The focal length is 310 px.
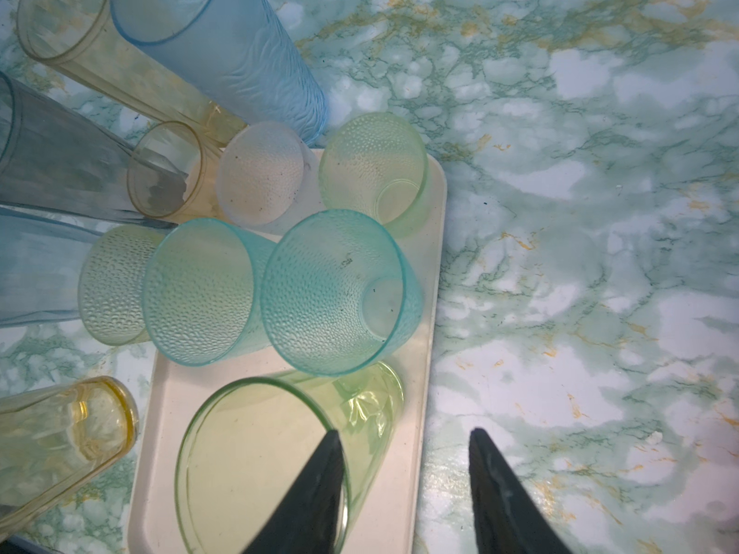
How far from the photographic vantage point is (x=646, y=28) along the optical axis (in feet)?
0.71

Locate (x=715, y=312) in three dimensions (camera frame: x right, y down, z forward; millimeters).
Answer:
(240, 23, 190)

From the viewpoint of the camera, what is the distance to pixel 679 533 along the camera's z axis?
0.620 feet

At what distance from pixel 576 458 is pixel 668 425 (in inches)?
2.55

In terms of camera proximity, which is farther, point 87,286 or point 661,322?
point 87,286

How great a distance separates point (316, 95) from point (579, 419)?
0.33 meters

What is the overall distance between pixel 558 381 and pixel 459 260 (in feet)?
0.37

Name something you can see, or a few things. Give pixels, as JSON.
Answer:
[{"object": "tall green tumbler", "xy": [368, 407]}]

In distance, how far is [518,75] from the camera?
249 mm

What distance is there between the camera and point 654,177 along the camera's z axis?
0.21 m

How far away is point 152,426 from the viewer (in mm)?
335

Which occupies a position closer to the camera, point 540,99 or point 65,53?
point 65,53

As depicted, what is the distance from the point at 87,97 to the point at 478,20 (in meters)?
0.48

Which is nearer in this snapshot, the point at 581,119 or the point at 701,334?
the point at 701,334

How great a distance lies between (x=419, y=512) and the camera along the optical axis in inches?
9.76

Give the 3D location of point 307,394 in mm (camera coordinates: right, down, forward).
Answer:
(-25, 46, 136)

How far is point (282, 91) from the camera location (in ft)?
0.81

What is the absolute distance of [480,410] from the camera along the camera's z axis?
238 mm
